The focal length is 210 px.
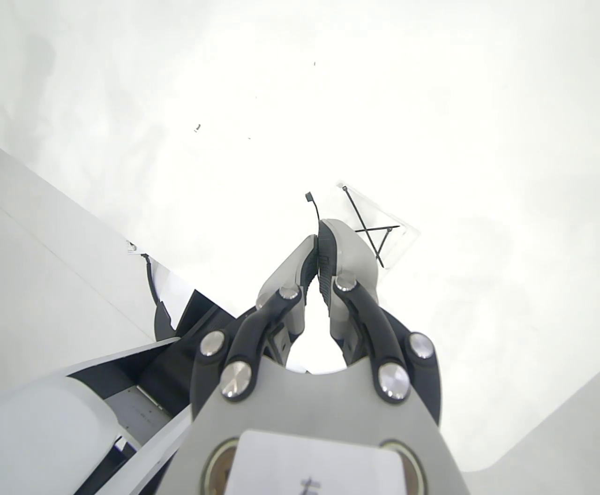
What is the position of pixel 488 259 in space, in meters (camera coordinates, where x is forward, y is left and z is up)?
(0.214, -0.174, -0.029)

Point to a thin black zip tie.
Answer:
(309, 196)

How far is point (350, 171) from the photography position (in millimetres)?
236

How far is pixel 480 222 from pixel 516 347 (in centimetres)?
13.7

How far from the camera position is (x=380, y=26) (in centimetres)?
20.9

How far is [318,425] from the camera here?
50mm

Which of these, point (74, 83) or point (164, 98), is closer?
point (164, 98)

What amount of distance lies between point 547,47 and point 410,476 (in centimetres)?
30.9

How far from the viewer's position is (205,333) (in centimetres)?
66.3

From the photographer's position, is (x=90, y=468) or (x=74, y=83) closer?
(x=90, y=468)

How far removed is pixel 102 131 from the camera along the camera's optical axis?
319mm

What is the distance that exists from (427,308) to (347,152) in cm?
19.8

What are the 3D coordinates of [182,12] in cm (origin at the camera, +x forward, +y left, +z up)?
(26.2, 17.0, 27.5)

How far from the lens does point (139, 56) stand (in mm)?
286

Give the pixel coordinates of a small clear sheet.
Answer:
[403, 241]

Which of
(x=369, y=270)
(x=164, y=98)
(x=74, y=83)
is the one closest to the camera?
(x=369, y=270)

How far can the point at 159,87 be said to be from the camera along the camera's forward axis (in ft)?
0.935

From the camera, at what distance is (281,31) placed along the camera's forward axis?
234mm

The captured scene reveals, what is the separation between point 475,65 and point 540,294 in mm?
229
